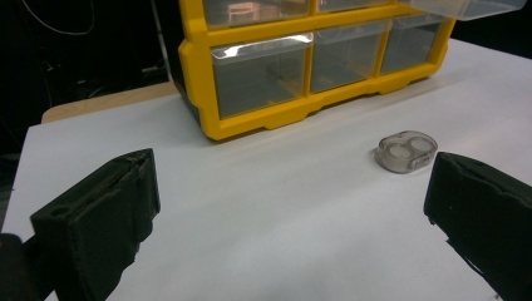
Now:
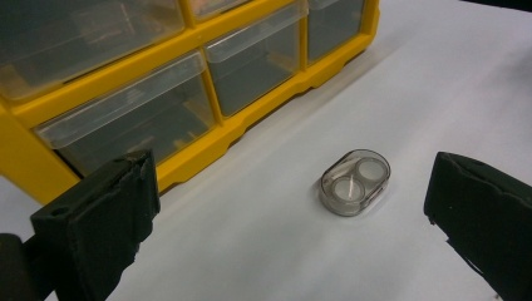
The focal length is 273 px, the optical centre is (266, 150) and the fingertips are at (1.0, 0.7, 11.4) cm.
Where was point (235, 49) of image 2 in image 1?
[334, 38]
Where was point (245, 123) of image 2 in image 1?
[323, 101]
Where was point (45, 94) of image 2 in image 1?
[223, 29]
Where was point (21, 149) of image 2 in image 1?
[201, 57]
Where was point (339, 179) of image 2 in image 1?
[394, 144]
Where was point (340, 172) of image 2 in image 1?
[395, 141]
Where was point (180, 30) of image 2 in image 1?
[304, 15]
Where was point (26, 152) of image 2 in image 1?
[202, 60]
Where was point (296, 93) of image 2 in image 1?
[365, 93]
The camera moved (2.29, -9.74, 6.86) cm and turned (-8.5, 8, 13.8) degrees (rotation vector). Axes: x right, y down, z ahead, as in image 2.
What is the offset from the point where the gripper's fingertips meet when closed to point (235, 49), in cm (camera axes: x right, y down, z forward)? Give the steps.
Same point in image 1: (334, 38)
Lens distortion: small
With the camera's turn undone = (334, 38) rotated by (8.5, -8, -13.8) degrees = (264, -19)
Shift in y = -19 - 49 = -68 px
Pixels from centre = -19 - 150 = -169 px
Depth = (focal length · move down - pixels from centre · move ahead) / shift = (273 · (-9.74) - (-169) · 6.86) / (-68) = (-2659.02 - (-1159.34)) / (-68) = -1499.68 / (-68) = 22.1 cm
Right of the camera = (x - centre x) · depth / focal length = (235 - 266) · 22.1 / 273 = -2.5 cm
Down from the camera = (y - centre y) · depth / focal length = (49 - 150) · 22.1 / 273 = -8.2 cm
From the fingertips = (right, down, depth) - fingertips = (-2.5, -8.2, 22.1) - (1.0, 0.7, 11.4) = (-3.5, -8.9, 10.7) cm
Would the fingertips close on that exact spot? no
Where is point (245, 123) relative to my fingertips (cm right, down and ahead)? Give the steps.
Same point in image 1: (323, 101)
Lens distortion: small
With the camera's turn undone = (323, 101) rotated by (8.5, -8, -13.8) degrees = (267, 51)
Shift in y = 51 - 123 = -72 px
Pixels from centre = 51 - 150 = -99 px
Depth = (focal length · move down - pixels from centre · move ahead) / shift = (273 · (-9.74) - (-99) · 6.86) / (-72) = (-2659.02 - (-679.14)) / (-72) = -1979.88 / (-72) = 27.5 cm
Right of the camera = (x - centre x) · depth / focal length = (245 - 266) · 27.5 / 273 = -2.1 cm
Down from the camera = (y - centre y) · depth / focal length = (123 - 150) · 27.5 / 273 = -2.7 cm
From the fingertips = (right, down, depth) - fingertips = (-2.1, -2.7, 27.5) - (1.0, 0.7, 11.4) = (-3.1, -3.4, 16.1) cm
Would the fingertips close on that exact spot? no
